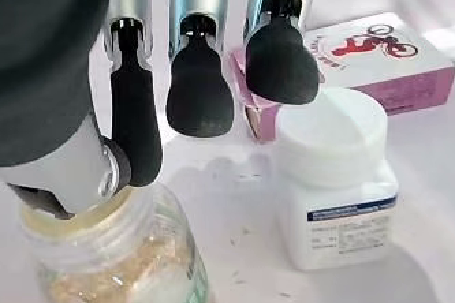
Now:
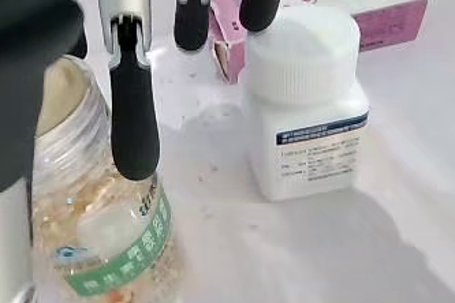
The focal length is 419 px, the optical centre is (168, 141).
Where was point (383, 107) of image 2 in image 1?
[412, 173]
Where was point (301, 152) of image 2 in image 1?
[331, 228]
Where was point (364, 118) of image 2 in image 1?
[393, 198]
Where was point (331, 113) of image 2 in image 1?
[361, 195]
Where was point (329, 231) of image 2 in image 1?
out of view
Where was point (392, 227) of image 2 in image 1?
[424, 302]
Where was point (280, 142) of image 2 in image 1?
[311, 219]
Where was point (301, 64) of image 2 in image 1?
[330, 151]
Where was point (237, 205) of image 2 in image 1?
[269, 272]
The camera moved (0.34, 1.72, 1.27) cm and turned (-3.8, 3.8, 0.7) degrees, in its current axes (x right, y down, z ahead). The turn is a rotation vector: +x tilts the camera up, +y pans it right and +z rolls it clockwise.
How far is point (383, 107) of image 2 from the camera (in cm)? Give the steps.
Match in image 1: (412, 173)
Lens distortion: small
Corrected for the turn = (412, 173) rotated by (3.8, -3.8, -0.7) degrees = (376, 142)
Parallax in y = 142 - 107 = 35 px
Pixels from centre = 142 - 141 = 1 px
Depth = (focal length * move down - pixels from centre * move ahead) / parallax = (419 * 1.72 - 1 * 1.27) / 35 = (720.68 - 1.27) / 35 = 719.41 / 35 = 20.6 cm
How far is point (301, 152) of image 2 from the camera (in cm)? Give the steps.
Match in image 1: (331, 228)
Lens distortion: small
Corrected for the turn = (331, 228) rotated by (3.8, -3.8, -0.7) degrees = (299, 196)
Parallax in y = 196 - 152 = 44 px
Pixels from centre = 196 - 141 = 55 px
Depth = (focal length * move down - pixels from centre * move ahead) / parallax = (419 * 1.72 - 55 * 1.27) / 44 = (720.68 - 69.85) / 44 = 650.83 / 44 = 14.8 cm
